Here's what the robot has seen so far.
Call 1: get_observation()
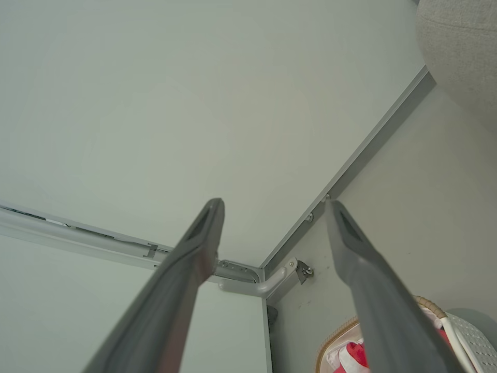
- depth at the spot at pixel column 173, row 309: 6.8cm.
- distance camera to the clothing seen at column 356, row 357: 38.2cm.
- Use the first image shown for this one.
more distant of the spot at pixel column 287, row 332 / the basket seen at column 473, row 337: The spot at pixel column 287, row 332.
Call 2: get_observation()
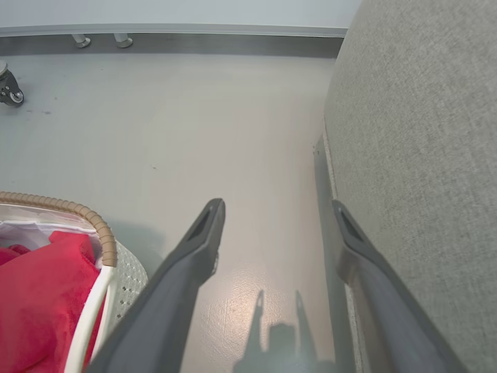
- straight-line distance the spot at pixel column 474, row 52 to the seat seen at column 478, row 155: 5.5cm.
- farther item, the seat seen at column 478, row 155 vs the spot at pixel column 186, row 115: The spot at pixel column 186, row 115.
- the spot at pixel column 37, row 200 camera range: 26.1cm.
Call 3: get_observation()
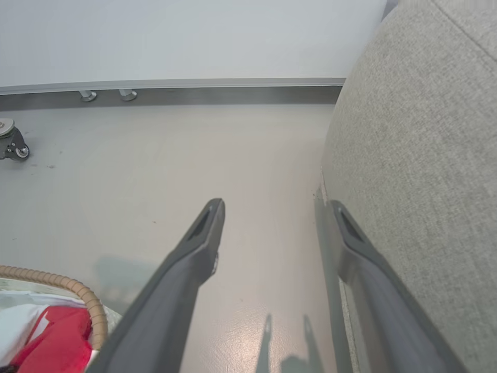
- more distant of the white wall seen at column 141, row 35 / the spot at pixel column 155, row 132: The spot at pixel column 155, row 132.
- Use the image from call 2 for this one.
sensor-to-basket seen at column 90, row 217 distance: 24.6cm.
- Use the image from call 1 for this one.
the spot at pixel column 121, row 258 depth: 78.0cm.
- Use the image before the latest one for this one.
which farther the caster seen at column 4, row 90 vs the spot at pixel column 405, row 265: The caster seen at column 4, row 90.
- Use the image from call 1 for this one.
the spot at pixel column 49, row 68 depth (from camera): 55.1cm.
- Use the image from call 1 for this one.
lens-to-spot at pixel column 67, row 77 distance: 56.5cm.
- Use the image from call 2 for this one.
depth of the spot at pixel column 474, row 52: 11.5cm.
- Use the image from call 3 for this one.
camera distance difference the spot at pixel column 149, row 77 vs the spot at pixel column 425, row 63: 39.6cm.
